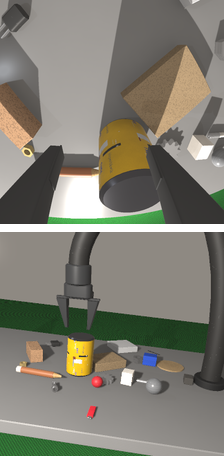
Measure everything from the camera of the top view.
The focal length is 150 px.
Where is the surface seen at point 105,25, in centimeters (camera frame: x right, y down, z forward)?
(-0.8, -10.9, 16.5)

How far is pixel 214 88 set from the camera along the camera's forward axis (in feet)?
0.687

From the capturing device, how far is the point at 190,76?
17.3 centimetres

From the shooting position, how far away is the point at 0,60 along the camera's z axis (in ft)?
0.546

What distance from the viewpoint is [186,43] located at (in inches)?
7.06

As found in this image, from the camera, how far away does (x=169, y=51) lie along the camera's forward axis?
0.595 feet

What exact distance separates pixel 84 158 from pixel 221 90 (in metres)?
0.270

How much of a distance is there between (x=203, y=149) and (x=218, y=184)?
0.262 metres

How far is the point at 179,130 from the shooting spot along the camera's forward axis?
235 millimetres

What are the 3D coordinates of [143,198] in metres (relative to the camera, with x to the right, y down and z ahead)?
(0.032, 0.088, 0.132)

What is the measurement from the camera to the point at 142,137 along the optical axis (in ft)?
0.569

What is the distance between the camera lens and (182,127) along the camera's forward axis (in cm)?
23.3

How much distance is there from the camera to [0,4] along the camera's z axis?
13.2 centimetres

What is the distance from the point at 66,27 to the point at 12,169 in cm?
28.5

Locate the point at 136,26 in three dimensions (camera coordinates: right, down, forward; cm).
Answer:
(3.2, -11.0, 16.8)

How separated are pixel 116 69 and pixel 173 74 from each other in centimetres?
7.3
